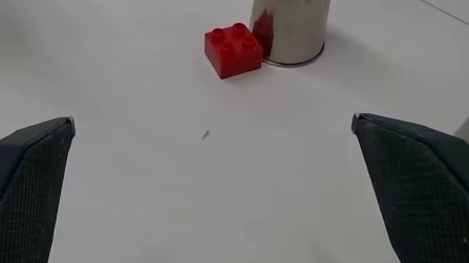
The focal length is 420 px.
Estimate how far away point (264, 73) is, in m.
0.28
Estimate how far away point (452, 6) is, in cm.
32.2
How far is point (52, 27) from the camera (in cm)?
33.0
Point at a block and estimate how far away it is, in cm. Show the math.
Location: (233, 50)
Endpoints: (226, 27), (241, 74)
Size in the image = √((241 - 226)² + (74 - 27)²) = 49 px
Actual size ≈ 3.4 cm
Distance = focal length · actual size / size in the image = 420 · 3.4 / 49 = 29.1 cm
